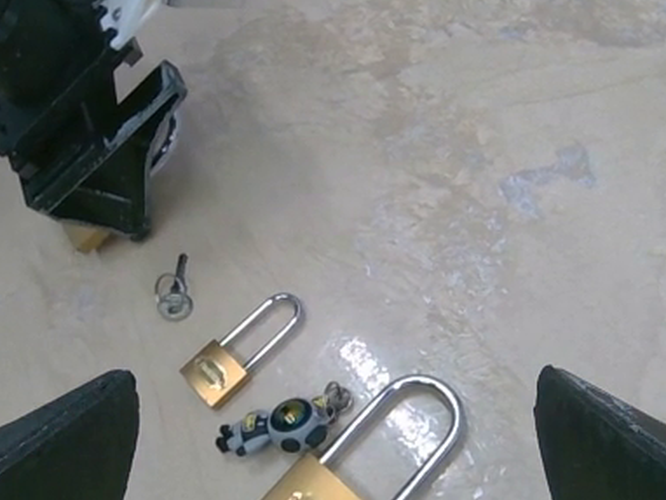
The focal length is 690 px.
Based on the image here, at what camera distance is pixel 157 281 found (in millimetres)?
402

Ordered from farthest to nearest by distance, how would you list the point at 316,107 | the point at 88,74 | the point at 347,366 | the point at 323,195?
the point at 316,107, the point at 323,195, the point at 347,366, the point at 88,74

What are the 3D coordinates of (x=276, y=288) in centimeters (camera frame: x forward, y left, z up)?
(39.1, 3.2, -2.2)

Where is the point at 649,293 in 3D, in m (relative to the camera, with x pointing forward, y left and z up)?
(0.346, -0.161, -0.022)

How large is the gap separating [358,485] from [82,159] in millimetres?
207

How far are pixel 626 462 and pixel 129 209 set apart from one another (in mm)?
339

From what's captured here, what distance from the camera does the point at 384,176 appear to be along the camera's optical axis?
41.6 cm

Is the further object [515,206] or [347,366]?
[515,206]

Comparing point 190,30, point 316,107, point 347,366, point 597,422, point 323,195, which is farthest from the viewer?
point 190,30

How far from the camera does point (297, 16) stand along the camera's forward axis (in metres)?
0.502

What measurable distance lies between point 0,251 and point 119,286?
0.095 m

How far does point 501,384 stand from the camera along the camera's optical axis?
0.337 m

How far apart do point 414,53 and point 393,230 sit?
0.137 meters

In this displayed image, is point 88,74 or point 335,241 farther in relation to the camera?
point 335,241

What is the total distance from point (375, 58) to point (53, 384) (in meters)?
0.288

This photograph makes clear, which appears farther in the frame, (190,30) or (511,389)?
(190,30)

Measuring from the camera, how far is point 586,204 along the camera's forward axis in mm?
380

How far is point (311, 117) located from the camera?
45.1 cm

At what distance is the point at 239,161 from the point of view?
44.4cm

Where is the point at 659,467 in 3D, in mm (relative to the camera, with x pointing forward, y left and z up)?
(89, -44, -29)

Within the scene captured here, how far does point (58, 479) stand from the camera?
106mm

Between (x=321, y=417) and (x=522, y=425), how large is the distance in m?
0.097

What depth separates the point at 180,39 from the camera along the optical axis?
514 mm
